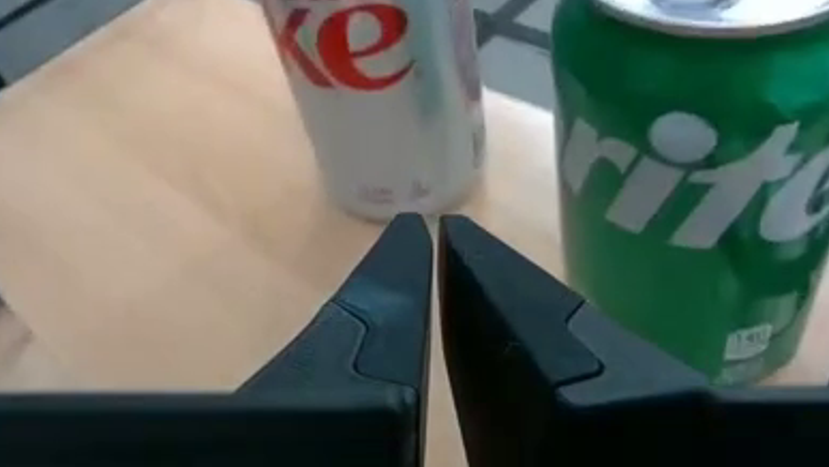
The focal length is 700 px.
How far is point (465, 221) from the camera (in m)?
0.10
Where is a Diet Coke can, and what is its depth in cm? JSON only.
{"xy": [365, 22], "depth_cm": 19.6}
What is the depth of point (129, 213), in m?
0.30
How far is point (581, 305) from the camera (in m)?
0.07
